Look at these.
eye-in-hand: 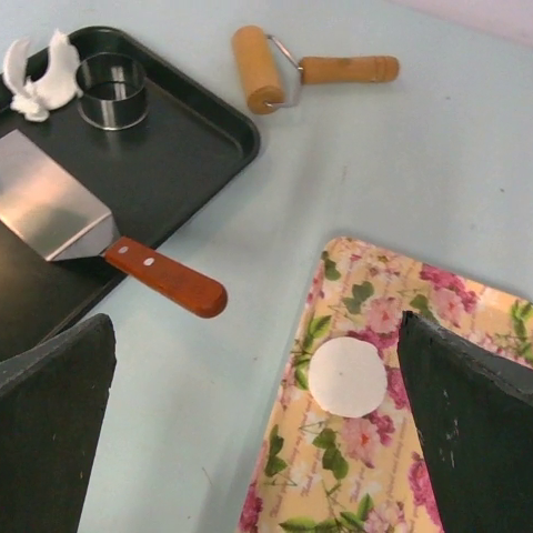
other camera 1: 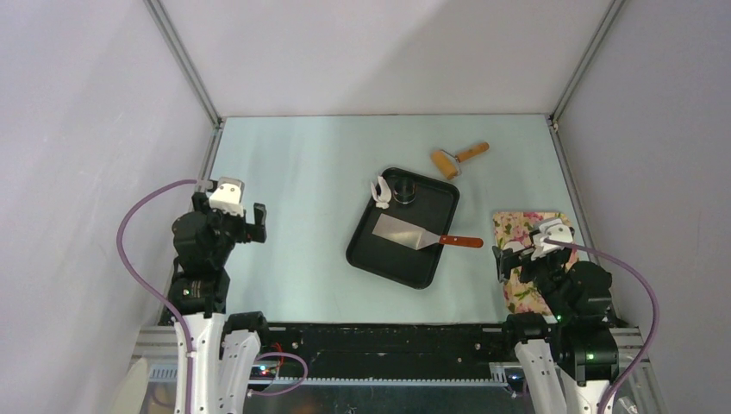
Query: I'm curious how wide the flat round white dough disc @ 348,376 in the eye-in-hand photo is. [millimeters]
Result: 65
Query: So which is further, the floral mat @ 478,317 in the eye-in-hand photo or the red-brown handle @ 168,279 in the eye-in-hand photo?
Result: floral mat
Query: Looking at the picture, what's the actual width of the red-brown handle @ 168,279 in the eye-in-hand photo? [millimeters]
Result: 26
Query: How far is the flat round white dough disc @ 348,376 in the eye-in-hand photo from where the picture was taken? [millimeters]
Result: 382
